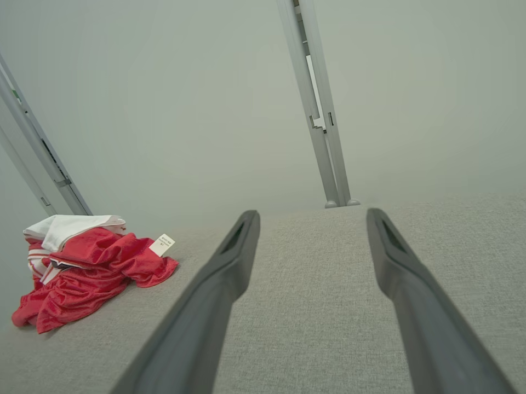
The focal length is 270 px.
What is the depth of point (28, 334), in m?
0.391
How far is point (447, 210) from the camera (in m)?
0.406
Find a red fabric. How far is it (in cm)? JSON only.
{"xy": [114, 256], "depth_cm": 40.6}
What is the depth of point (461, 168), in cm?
71.0
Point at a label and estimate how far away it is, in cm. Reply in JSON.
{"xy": [158, 248], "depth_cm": 43.7}
